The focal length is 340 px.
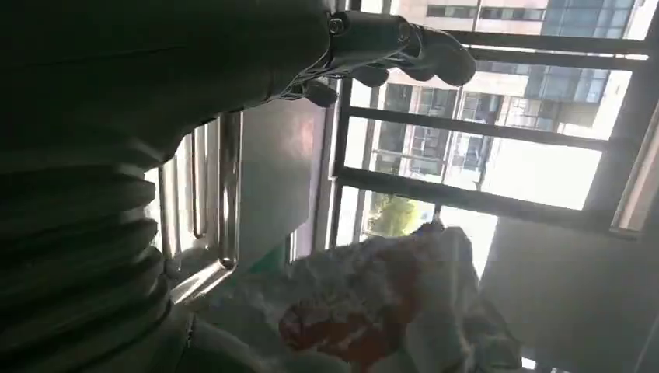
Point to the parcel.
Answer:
(374, 311)

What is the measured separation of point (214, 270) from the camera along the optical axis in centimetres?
44.9
